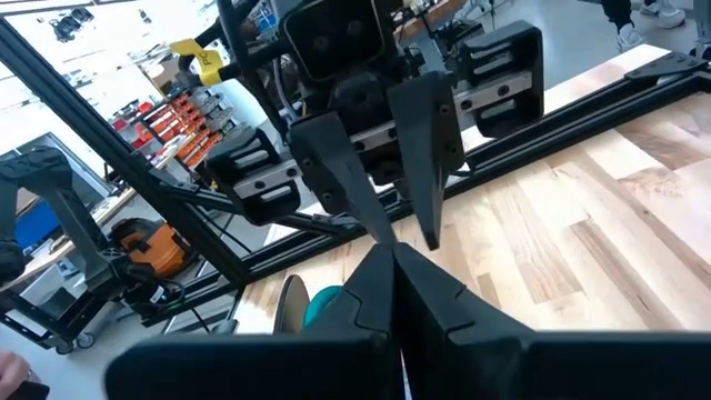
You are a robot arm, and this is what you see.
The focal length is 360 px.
The spot at (112,78) lies at roughly 431.2 cm from the camera.
The range from the camera to the spot at (272,209) is 22.0 cm.
As for the spot at (282,160) and the spot at (558,77), the farther away is the spot at (558,77).
Of the spot at (444,258) and the spot at (186,130), the one sitting further away is the spot at (186,130).
distance from the spot at (558,77) to the spot at (444,258) is roughly 224.0 cm
